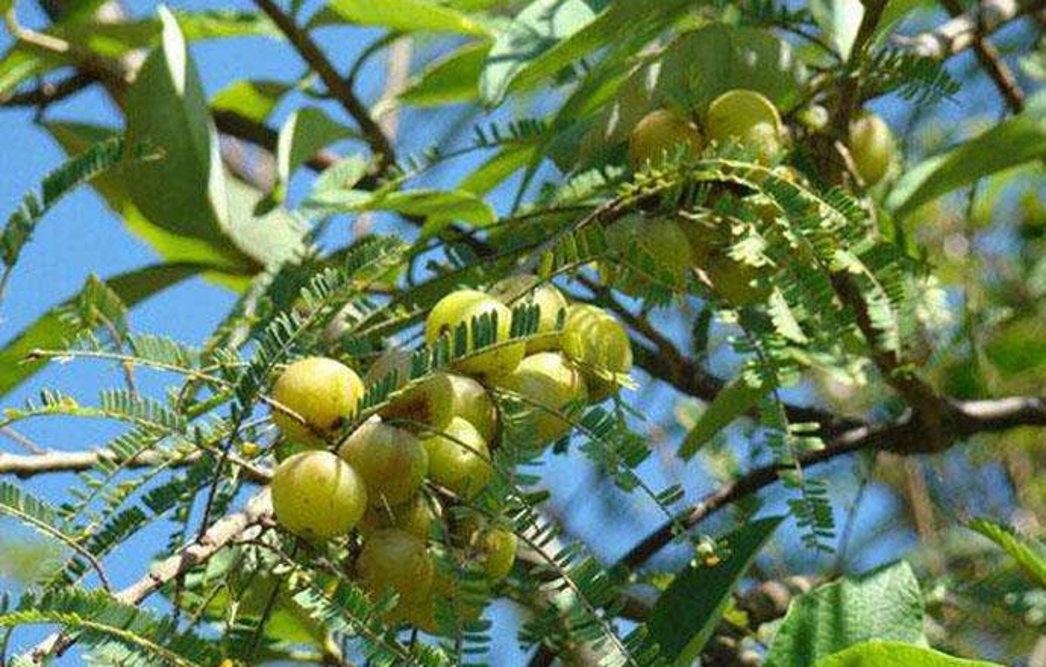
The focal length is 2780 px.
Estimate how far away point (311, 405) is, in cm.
76.9
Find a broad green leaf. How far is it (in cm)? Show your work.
Pixel: (184, 147)
Edge pixels: (159, 11), (193, 235)
Size in the image = √((193 - 159)² + (235 - 11)²) = 227 px
Actual size ≈ 8.6 cm
Distance = focal length · actual size / size in the image = 2780 · 8.6 / 227 = 105.3 cm
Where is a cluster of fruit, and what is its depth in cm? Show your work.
Pixel: (435, 437)
Edge pixels: (305, 537), (593, 306)
Size in the image = √((593 - 305)² + (537 - 306)²) = 369 px
Actual size ≈ 10.4 cm
Distance = focal length · actual size / size in the image = 2780 · 10.4 / 369 = 78.4 cm
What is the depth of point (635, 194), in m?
0.869
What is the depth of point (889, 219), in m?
1.021
